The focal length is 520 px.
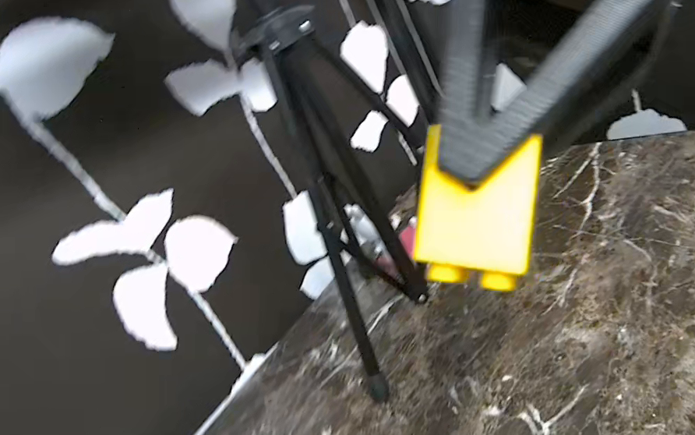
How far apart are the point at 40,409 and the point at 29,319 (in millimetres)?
79

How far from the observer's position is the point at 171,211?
2.069 ft

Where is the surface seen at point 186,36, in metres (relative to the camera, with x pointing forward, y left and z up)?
(0.642, 0.178, 0.197)

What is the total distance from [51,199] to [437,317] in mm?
388

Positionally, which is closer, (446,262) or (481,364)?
(446,262)

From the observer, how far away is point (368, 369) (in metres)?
0.489

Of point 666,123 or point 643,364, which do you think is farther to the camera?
point 666,123

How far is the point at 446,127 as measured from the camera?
14.5 centimetres

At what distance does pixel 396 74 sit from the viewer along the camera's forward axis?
860 mm

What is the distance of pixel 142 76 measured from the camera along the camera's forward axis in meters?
0.612

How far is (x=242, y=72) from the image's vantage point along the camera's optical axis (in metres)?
0.685

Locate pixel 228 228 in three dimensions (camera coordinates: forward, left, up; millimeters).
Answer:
(673, 135, -10)

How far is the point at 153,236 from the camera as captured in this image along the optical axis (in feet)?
2.030

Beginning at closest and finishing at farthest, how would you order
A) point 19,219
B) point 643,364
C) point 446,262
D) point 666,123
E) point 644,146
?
point 446,262, point 643,364, point 19,219, point 644,146, point 666,123

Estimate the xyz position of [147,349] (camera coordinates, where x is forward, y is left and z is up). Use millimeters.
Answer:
(613, 203, -129)

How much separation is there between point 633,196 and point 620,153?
98mm

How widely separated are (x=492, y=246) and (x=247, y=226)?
1.859 feet

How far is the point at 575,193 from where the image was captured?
0.586 m

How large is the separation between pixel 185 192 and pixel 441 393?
1.183ft

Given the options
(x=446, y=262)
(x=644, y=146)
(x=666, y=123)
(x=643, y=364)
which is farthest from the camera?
(x=666, y=123)

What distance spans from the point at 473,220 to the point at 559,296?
373 millimetres

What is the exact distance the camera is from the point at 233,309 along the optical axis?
675 millimetres

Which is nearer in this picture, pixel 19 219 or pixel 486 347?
pixel 486 347
